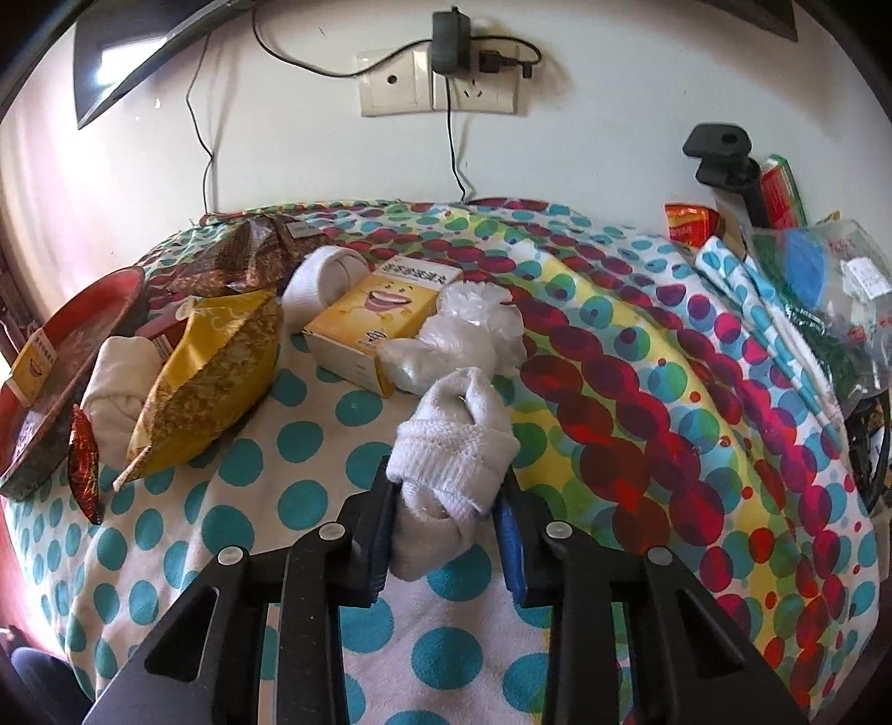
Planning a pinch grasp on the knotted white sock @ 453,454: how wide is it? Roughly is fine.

3 centimeters

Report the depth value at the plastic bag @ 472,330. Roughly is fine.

15 centimeters

